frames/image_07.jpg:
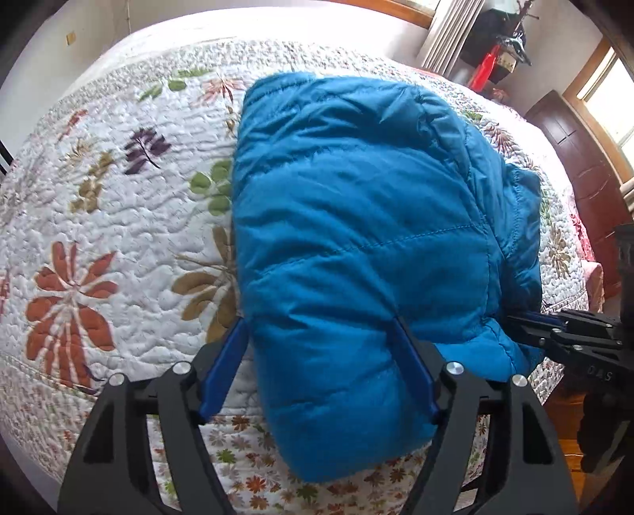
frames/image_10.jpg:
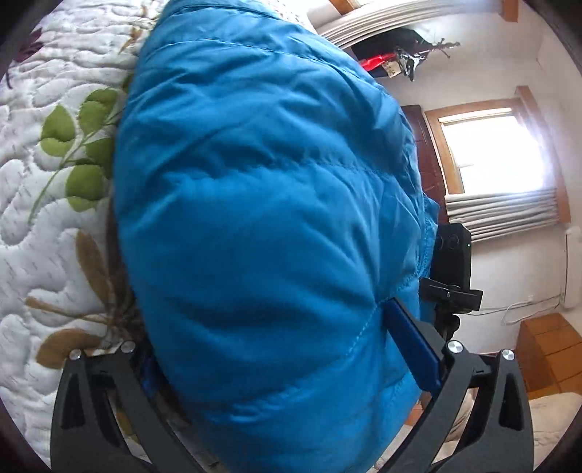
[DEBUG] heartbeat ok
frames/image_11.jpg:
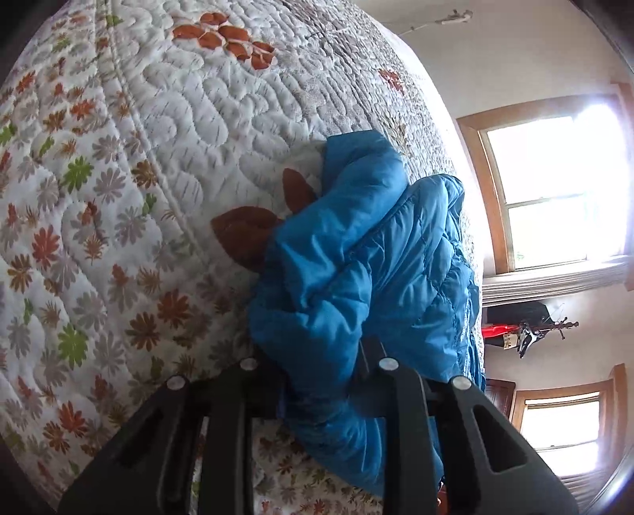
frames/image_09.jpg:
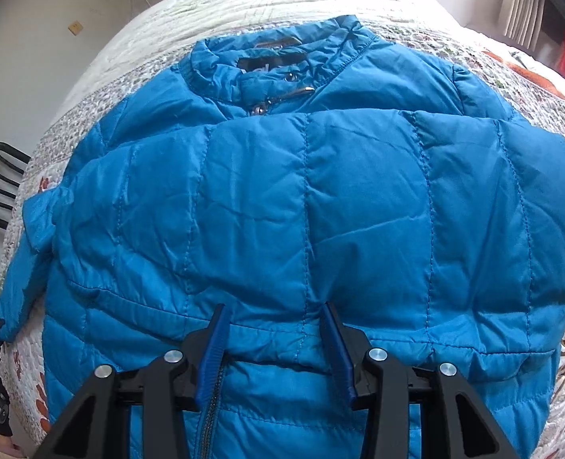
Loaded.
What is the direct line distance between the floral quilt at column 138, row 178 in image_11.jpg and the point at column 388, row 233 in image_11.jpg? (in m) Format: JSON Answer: {"estimate_m": 0.109}
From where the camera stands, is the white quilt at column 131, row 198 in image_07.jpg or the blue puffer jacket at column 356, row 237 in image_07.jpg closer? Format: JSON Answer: {"estimate": "blue puffer jacket"}
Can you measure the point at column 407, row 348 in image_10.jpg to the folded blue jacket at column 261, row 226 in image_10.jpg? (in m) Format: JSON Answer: {"estimate_m": 0.083}
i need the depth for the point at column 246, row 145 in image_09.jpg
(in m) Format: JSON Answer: {"estimate_m": 0.129}
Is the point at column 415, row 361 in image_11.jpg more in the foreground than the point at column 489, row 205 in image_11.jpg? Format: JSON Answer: {"estimate": true}
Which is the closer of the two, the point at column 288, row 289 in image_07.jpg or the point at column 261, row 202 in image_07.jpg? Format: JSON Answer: {"estimate": "point at column 288, row 289 in image_07.jpg"}
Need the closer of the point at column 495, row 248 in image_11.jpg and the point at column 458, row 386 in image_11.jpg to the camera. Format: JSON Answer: {"estimate": "point at column 458, row 386 in image_11.jpg"}
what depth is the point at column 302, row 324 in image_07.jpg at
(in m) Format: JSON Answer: {"estimate_m": 0.102}
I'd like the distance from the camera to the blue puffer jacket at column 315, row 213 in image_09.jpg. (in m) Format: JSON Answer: {"estimate_m": 0.111}
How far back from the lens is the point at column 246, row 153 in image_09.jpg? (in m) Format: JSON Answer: {"estimate_m": 0.127}
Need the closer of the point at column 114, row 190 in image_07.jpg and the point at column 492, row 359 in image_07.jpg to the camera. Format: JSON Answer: {"estimate": "point at column 492, row 359 in image_07.jpg"}
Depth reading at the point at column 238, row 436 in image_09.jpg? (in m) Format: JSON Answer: {"estimate_m": 0.088}
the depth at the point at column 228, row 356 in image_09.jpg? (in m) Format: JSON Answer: {"estimate_m": 0.105}
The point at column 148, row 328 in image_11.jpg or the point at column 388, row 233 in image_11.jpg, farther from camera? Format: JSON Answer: {"estimate": "point at column 388, row 233 in image_11.jpg"}
